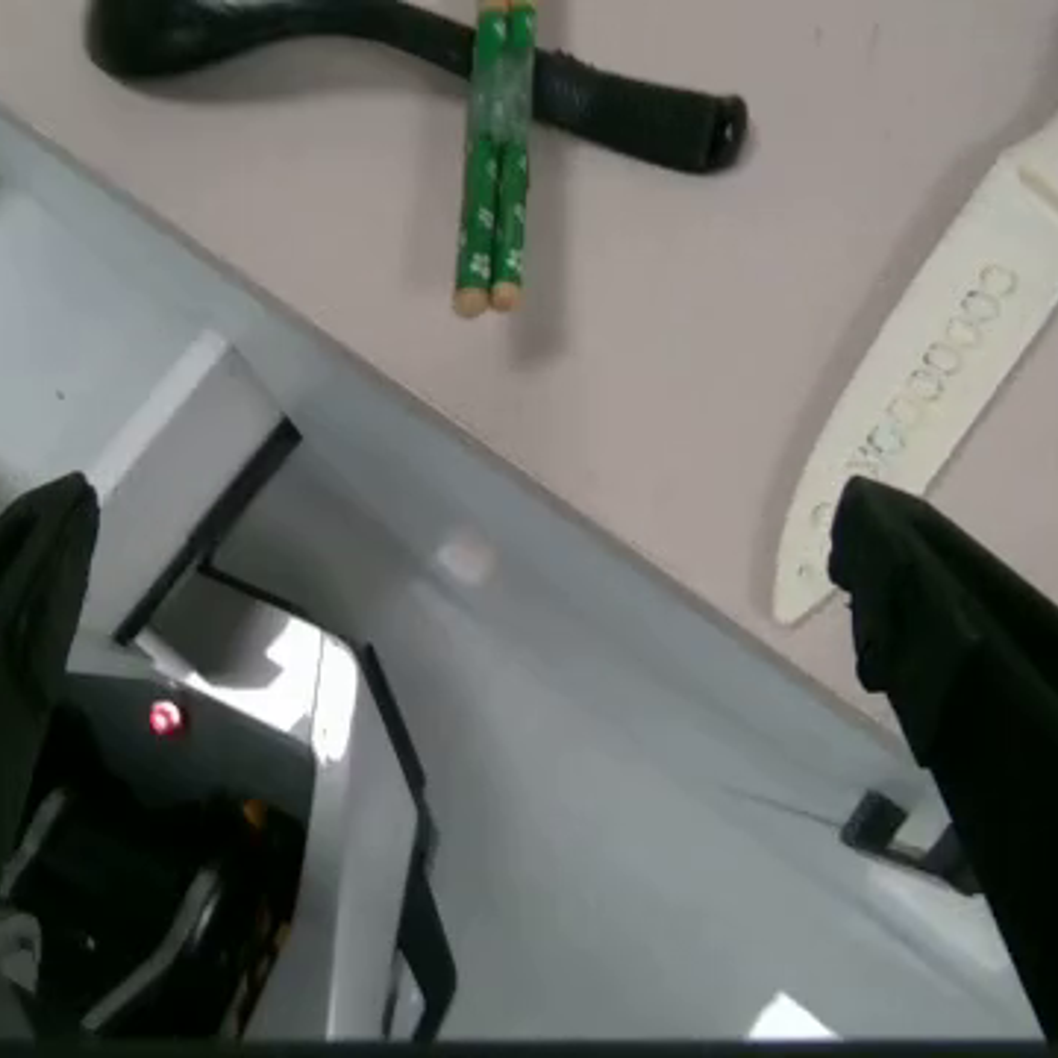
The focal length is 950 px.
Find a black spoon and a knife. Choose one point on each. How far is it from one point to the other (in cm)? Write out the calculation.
Black spoon: at (595, 92), depth ≈ 22.6 cm
Knife: at (1000, 274), depth ≈ 21.1 cm
Gap across the image ≈ 10.0 cm
Depth gap = 22.6 - 21.1 = 1.5 cm
Distance = √(gap across the image² + depth gap²) = √(10.0² + 1.5²) = 10.1 cm
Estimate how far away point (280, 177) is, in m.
0.242
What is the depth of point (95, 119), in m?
0.251
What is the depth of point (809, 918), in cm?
91.2
